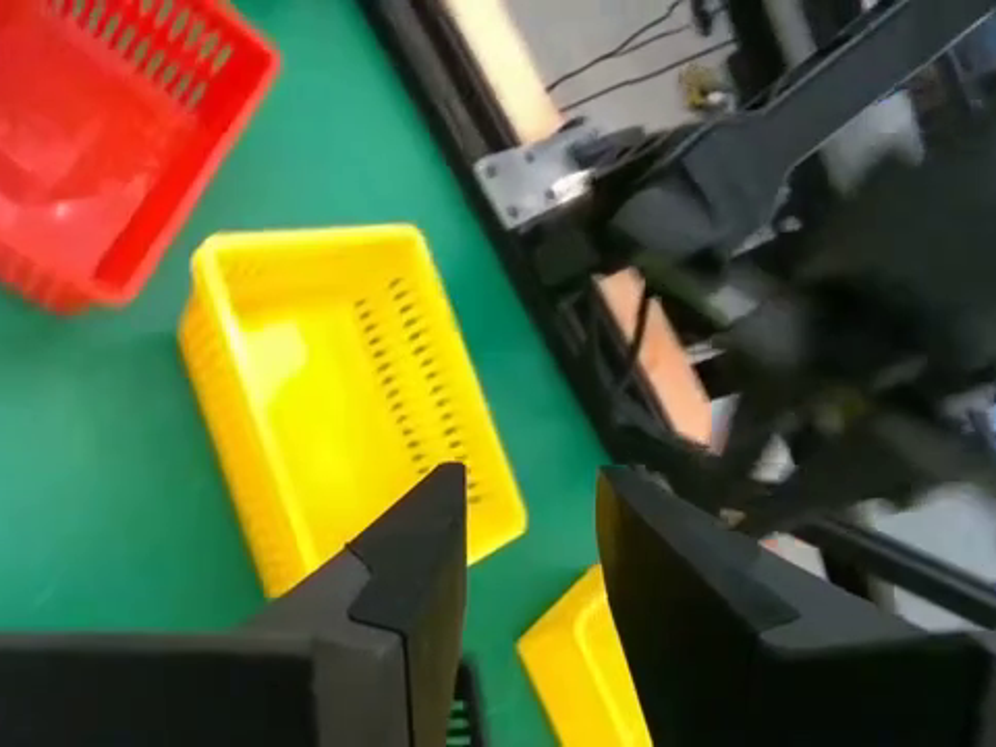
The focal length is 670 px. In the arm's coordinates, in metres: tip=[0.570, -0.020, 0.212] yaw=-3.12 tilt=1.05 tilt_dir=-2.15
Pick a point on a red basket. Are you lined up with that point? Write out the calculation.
Red basket: pixel (28, 123)
Where the gripper would land if it went straight down: (93, 610)
Gap right in the picture ≈ -0.071 m
Gap up in the picture ≈ 0.188 m
Picture right, in the arm's axes = (cos(yaw), sin(yaw)) = (cos(-3.12), sin(-3.12)) = (-1.000, -0.022)
Picture up, in the arm's axes = (-sin(yaw), cos(yaw)) = (0.022, -1.000)
Move = gap right × picture right + gap up × picture up = -0.071 × (-1.000, -0.022) + 0.188 × (0.022, -1.000) = (0.075, -0.186) m
New position = tip + move = (0.570, -0.020) + (0.075, -0.186) = (0.645, -0.206) m
Length of the move = √(0.075² + (-0.186)²) = 0.201 m
Lined up (within 0.02 m)? 0.201 ≥ 0.02, so no
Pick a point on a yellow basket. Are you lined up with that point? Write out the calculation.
Yellow basket: pixel (322, 341)
Where the gripper would land if it went straight down: (93, 610)
Gap right in the picture ≈ 0.075 m
Gap up in the picture ≈ 0.136 m
Picture right, in the arm's axes = (cos(yaw), sin(yaw)) = (cos(-3.12), sin(-3.12)) = (-1.000, -0.022)
Picture up, in the arm's axes = (-sin(yaw), cos(yaw)) = (0.022, -1.000)
Move = gap right × picture right + gap up × picture up = 0.075 × (-1.000, -0.022) + 0.136 × (0.022, -1.000) = (-0.072, -0.138) m
New position = tip + move = (0.570, -0.020) + (-0.072, -0.138) = (0.498, -0.158) m
Length of the move = √((-0.072)² + (-0.138)²) = 0.156 m
Lined up (within 0.02 m)? 0.156 ≥ 0.02, so no
